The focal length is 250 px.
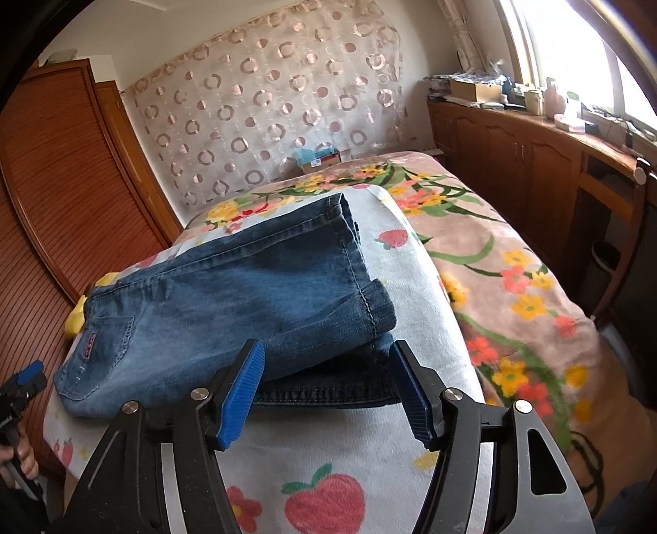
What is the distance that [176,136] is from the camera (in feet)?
5.72

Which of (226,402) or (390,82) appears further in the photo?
(390,82)

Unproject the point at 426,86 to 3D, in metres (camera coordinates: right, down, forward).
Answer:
(0.838, -1.603, 1.533)

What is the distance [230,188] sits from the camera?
2.10 meters

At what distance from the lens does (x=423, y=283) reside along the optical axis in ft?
0.75

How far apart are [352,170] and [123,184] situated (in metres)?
1.28

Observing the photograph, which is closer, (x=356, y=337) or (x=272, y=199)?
(x=356, y=337)

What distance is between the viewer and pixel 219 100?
5.220ft

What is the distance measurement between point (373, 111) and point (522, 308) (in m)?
1.89

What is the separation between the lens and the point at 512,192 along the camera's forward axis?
3.520 ft

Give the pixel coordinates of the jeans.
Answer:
(230, 304)

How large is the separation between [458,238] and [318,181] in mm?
864

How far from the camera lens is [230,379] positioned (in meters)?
0.09

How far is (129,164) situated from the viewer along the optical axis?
106.5 centimetres

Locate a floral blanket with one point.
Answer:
(513,286)

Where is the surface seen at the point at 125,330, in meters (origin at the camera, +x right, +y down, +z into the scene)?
(-0.271, 0.063, 0.274)

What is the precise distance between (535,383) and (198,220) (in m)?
1.64

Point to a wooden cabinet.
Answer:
(534, 155)

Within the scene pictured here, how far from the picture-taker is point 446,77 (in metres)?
1.23

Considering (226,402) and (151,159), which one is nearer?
(226,402)
